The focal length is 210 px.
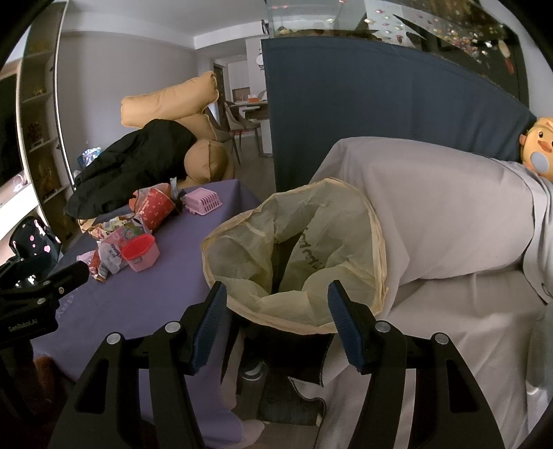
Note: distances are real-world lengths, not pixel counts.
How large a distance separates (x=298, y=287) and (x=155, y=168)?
0.705m

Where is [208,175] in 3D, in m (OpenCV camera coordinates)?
(-0.220, -0.186, 0.658)

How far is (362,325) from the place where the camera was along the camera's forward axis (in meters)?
0.078

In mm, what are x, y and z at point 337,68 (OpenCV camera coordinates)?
(139, -369, 364)

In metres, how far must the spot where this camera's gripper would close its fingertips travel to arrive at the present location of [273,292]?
0.251

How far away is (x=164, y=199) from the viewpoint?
1.290 feet

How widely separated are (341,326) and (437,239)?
0.276 meters

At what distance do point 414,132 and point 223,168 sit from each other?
61.7 centimetres

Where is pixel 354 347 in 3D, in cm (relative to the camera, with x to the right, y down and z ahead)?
(3.1, 4.6, 7.3)

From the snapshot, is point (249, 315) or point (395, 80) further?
point (395, 80)

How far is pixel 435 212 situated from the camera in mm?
248

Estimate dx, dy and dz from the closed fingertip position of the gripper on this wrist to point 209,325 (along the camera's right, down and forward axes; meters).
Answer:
(-0.031, 0.006, -0.043)

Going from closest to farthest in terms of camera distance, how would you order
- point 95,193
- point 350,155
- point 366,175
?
point 366,175 < point 350,155 < point 95,193

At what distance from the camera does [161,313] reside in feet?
0.734

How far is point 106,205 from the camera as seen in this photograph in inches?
22.24

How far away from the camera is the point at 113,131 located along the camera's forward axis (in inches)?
70.26

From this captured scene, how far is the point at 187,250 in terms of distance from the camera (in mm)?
332

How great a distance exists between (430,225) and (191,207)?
465mm

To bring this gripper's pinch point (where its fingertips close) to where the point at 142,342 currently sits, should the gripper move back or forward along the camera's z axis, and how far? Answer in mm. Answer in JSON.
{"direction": "back", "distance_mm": 61}

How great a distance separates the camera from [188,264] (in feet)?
0.987

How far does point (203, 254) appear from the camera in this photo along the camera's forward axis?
288 mm

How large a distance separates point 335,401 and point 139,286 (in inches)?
13.36

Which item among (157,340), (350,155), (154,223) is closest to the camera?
(157,340)

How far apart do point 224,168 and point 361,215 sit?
582 mm

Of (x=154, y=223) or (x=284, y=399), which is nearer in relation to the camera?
(x=284, y=399)

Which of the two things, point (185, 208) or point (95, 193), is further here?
point (95, 193)

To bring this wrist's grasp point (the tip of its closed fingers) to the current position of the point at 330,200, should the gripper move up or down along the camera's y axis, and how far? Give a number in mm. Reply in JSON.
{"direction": "up", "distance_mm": 84}
